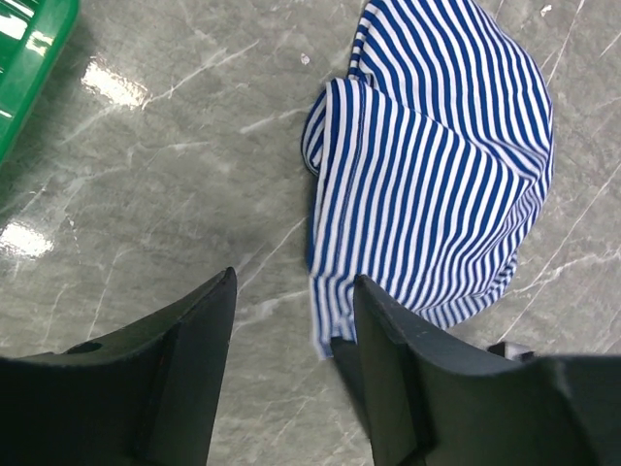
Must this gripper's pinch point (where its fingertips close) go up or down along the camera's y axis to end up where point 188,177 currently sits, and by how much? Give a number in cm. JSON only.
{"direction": "up", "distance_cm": 5.5}

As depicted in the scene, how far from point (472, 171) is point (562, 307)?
12.85 inches

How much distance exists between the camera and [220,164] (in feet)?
0.815

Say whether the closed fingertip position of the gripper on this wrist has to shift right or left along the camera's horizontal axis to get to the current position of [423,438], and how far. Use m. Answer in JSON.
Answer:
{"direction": "right", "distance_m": 0.025}

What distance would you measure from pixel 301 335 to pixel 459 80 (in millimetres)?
236

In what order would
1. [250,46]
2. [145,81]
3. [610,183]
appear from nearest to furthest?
[145,81], [250,46], [610,183]

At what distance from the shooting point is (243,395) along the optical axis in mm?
301

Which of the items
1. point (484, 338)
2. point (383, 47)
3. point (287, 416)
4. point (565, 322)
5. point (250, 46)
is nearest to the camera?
point (250, 46)

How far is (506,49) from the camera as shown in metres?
0.298

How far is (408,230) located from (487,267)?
0.101 metres

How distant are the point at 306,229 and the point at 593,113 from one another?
369 mm

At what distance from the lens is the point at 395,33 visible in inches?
10.71

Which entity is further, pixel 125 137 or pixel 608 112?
pixel 608 112

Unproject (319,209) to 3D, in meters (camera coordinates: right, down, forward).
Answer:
(0.007, -0.019, 0.269)

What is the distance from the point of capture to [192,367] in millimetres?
97

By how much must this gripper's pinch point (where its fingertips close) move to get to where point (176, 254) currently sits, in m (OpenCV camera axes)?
(-0.082, -0.005, 0.100)

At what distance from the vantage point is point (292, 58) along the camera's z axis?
0.252 m

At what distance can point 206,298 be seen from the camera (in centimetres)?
11.1

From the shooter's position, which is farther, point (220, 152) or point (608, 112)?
point (608, 112)

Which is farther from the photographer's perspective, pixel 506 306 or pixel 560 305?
pixel 560 305

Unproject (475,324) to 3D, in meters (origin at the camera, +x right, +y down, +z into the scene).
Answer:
(0.184, 0.098, 0.416)

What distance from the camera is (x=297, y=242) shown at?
0.288 meters

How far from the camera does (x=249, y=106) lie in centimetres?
24.8

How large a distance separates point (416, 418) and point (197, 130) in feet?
0.711

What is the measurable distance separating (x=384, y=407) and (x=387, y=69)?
0.800 feet

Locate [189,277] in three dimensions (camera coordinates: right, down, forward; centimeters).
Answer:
(-8.1, 2.8, 25.7)

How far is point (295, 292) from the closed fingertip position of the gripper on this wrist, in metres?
0.152
